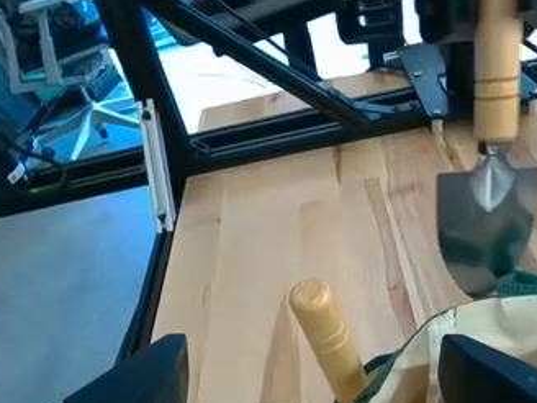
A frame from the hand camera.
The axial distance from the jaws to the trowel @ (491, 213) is 5.4 inches.
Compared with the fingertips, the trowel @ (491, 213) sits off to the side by 3.5 inches right.
